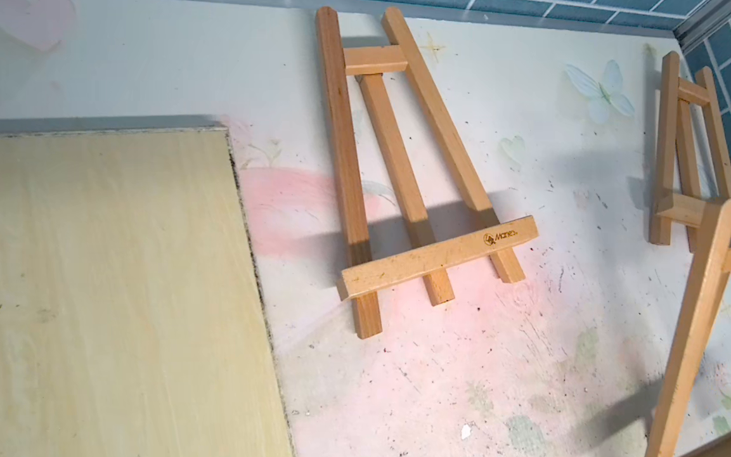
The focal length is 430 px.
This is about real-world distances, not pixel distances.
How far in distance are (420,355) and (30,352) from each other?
26.3 centimetres

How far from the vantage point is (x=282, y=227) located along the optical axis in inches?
14.82

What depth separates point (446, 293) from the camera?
0.381 m

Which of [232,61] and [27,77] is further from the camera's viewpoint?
[232,61]

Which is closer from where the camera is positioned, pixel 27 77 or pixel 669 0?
pixel 27 77

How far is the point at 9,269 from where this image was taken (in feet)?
1.005

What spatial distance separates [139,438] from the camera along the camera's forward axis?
0.961 feet

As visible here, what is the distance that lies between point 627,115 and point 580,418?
38.6 centimetres

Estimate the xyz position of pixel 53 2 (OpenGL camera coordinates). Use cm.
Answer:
(-22.9, 15.8, -38.4)

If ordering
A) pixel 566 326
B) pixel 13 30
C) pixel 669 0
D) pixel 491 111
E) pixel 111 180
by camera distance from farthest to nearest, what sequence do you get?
1. pixel 669 0
2. pixel 491 111
3. pixel 566 326
4. pixel 13 30
5. pixel 111 180

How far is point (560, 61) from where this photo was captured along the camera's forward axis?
0.531 metres

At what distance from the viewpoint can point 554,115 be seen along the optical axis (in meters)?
0.502

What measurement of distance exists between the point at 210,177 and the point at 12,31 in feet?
0.547

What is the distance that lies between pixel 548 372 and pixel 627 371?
0.110 meters

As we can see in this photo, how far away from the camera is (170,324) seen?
0.316m

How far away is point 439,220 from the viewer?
0.416 metres

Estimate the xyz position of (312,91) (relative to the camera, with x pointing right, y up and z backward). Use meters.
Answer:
(-0.045, 0.117, -0.422)

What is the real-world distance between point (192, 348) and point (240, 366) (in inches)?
1.32

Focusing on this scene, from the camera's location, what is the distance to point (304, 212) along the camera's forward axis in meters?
0.385

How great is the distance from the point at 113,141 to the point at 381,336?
0.241m

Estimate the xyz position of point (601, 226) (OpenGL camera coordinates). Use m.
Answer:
(0.284, 0.002, -0.472)

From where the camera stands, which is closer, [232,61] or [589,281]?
[232,61]

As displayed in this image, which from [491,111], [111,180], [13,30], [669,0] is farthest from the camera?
[669,0]
